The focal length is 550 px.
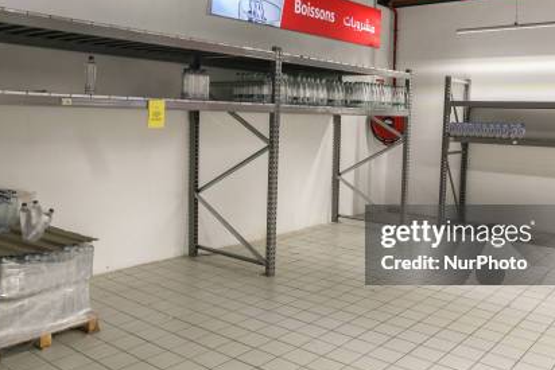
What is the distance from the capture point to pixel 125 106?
349 cm

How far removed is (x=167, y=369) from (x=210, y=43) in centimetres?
218

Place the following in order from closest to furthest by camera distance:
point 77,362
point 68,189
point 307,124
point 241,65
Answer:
point 77,362, point 68,189, point 241,65, point 307,124

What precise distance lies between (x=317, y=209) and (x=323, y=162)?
23.6 inches

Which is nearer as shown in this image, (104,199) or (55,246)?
(55,246)

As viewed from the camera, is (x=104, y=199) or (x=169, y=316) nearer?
(x=169, y=316)

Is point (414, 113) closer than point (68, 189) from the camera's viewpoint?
No

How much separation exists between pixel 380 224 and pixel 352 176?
2.58ft

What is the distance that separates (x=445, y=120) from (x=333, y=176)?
156cm

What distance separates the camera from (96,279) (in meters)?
4.57

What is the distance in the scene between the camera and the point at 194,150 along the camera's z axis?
523 centimetres

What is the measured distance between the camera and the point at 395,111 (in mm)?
6115

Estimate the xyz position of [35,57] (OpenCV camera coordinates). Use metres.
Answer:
(-1.76, -0.93, 4.01)

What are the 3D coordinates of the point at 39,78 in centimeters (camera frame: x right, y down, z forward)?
(-174, -78, 405)

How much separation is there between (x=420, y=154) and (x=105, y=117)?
186 inches

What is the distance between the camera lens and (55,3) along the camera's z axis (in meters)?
4.08

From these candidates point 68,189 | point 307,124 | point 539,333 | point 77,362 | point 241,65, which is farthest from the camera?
point 307,124

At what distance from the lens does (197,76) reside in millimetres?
4221

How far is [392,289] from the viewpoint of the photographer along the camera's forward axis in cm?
451

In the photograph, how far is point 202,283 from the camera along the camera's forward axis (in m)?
4.51

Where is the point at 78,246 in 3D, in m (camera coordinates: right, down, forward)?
(-1.22, 0.38, 3.47)

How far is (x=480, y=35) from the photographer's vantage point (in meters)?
7.07

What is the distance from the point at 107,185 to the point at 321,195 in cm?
307
